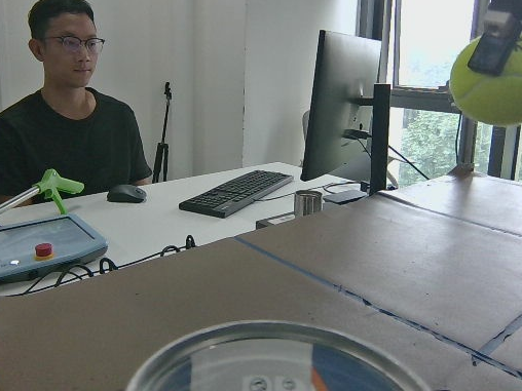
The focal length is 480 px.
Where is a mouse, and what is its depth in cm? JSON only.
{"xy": [123, 193], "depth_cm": 129.4}
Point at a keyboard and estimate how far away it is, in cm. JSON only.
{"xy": [232, 195], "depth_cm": 131.6}
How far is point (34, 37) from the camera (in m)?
1.362
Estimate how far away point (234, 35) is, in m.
2.415
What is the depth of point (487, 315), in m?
0.558
